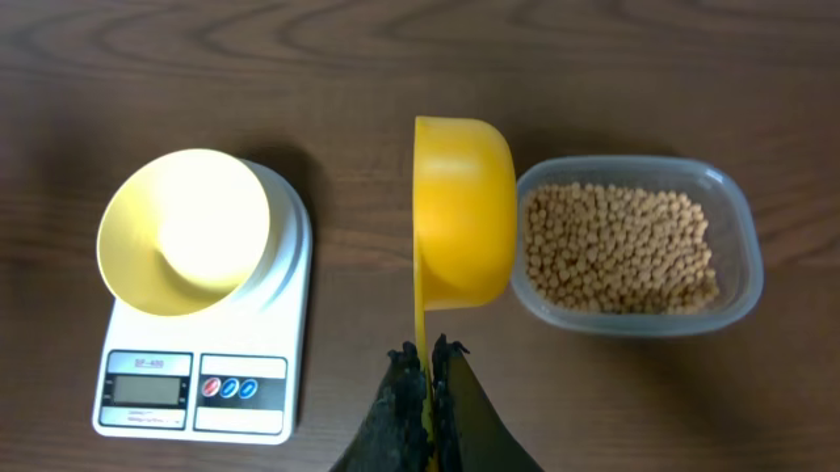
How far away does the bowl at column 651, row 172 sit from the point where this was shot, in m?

Approx. 0.300 m

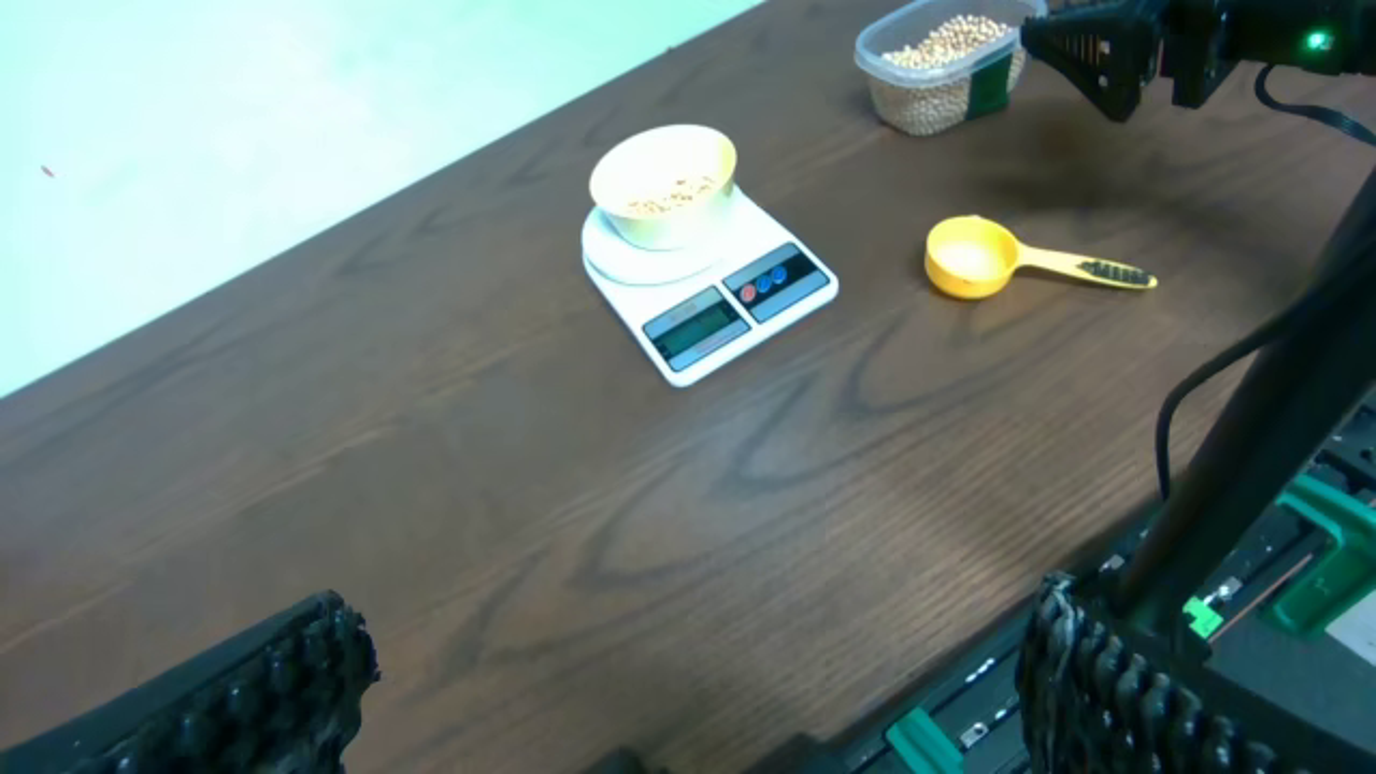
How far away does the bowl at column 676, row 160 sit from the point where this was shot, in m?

Approx. 0.594 m

